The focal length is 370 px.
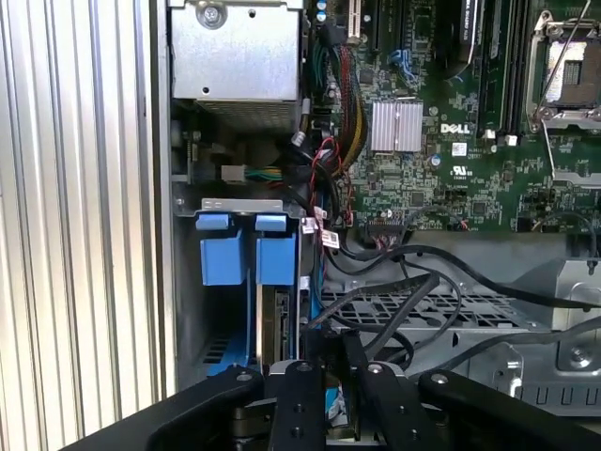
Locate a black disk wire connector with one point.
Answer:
(323,346)

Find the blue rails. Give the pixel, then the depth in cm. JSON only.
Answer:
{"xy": [215, 254], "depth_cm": 20.6}

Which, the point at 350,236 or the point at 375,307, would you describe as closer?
the point at 375,307

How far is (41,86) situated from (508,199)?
1.453 feet

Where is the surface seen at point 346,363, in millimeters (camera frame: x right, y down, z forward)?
(16, 45, 126)

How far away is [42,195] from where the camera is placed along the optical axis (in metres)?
0.347

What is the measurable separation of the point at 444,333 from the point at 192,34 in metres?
0.254

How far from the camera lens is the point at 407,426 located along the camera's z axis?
0.083 meters

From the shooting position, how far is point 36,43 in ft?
1.089

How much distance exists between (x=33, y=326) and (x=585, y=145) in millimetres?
555

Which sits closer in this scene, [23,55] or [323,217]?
[323,217]

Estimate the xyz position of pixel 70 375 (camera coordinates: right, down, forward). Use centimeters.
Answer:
(-23.0, 14.5, 36.9)

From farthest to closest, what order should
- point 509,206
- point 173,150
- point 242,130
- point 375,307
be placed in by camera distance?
point 509,206 → point 375,307 → point 242,130 → point 173,150

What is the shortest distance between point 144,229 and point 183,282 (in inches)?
6.05

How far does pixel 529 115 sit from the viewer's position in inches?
13.03

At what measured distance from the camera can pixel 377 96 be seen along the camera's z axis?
0.327m

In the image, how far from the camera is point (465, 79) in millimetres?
327

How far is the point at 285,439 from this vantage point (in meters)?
0.078

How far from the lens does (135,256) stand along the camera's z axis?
358 millimetres
